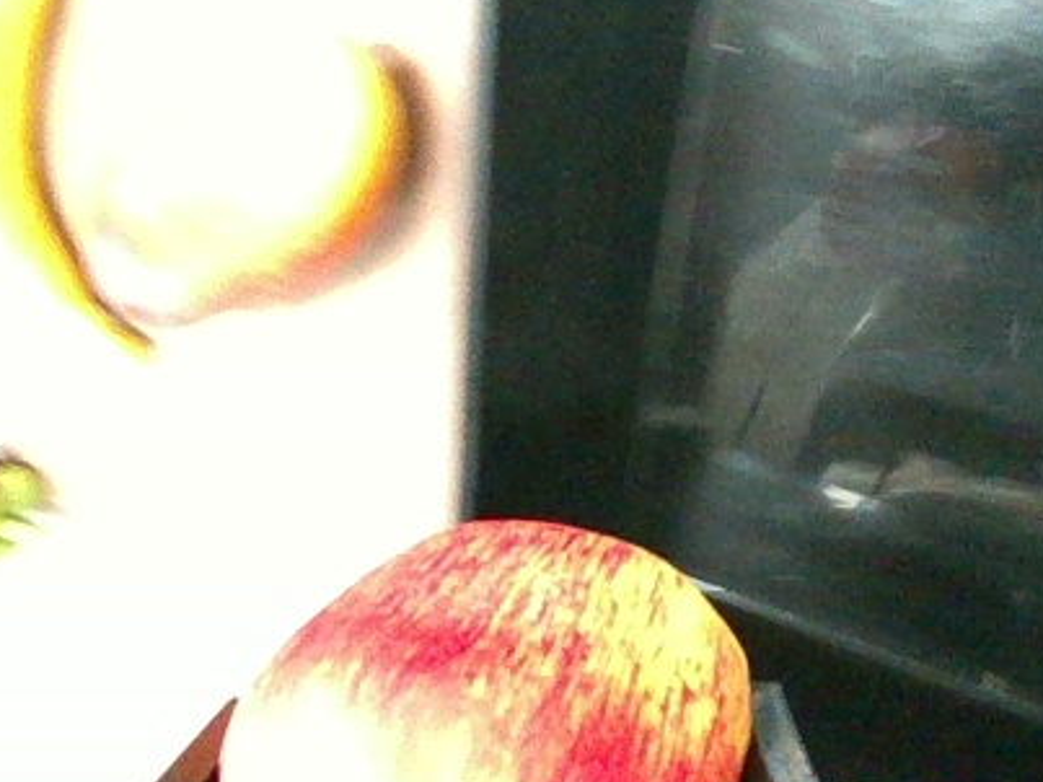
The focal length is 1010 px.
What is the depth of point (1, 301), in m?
0.42
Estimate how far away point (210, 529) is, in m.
0.41
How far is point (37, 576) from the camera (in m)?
0.49
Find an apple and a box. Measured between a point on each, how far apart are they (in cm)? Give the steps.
Apple: pixel (508, 726), depth ≈ 11.3 cm
Box: pixel (974, 231), depth ≈ 23.8 cm
Difference in the image plane ≈ 12.5 cm
Depth difference = 23.8 − 11.3 = 12.5 cm
Total distance = √(difference in the image plane² + depth difference²) = √(12.5² + 12.5²) = 17.7 cm
